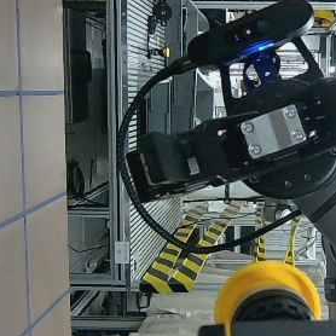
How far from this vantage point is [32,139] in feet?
3.93

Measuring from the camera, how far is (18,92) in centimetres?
113.6

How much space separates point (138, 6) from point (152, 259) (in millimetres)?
1028

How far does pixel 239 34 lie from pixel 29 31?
0.91 metres

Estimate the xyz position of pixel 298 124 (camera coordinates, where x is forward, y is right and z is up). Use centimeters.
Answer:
(27.8, 6.5, 2.2)

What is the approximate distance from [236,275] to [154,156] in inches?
3.83

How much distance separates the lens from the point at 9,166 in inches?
43.51

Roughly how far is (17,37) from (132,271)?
1.14 meters

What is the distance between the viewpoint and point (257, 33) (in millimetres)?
347

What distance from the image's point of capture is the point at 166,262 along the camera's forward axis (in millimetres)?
2307

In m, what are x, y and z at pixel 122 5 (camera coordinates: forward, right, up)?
(1.956, -0.153, 0.559)

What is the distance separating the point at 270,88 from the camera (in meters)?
0.33

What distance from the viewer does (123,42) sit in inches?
77.14

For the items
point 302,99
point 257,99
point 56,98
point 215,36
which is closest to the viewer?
point 302,99

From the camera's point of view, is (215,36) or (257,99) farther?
(215,36)

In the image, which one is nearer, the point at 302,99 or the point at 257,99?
the point at 302,99

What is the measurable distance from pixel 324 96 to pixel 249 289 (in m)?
0.12

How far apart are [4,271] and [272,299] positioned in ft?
3.22

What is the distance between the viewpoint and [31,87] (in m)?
1.19

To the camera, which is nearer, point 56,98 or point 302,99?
point 302,99

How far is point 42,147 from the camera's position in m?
1.25

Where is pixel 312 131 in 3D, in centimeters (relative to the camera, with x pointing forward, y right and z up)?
(27.9, 7.3, 1.9)

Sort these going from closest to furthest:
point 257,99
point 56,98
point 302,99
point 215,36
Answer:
point 302,99, point 257,99, point 215,36, point 56,98
